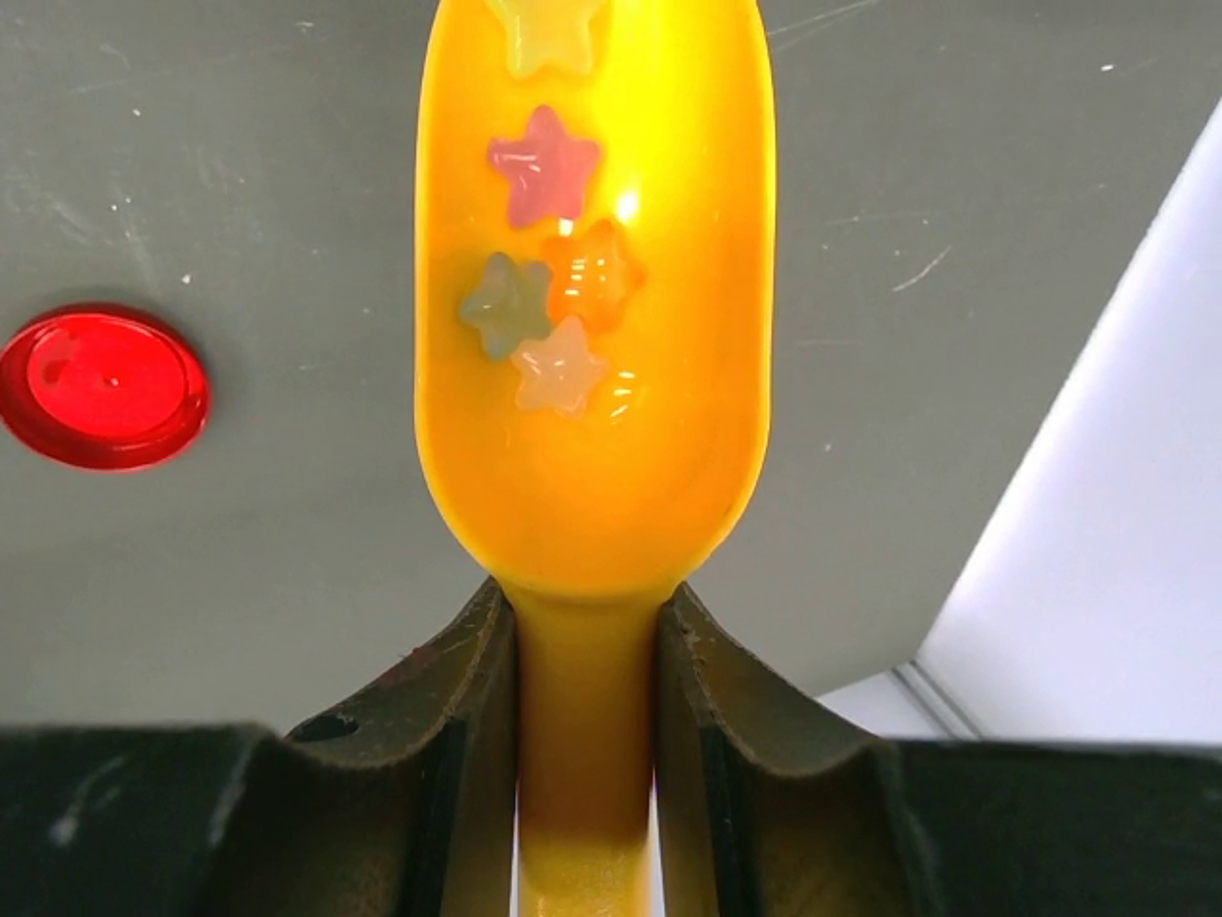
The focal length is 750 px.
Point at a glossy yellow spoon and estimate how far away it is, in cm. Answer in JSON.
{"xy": [596, 161], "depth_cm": 11.0}
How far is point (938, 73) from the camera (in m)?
0.35
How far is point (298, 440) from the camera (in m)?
0.32
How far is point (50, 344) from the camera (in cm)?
25.3
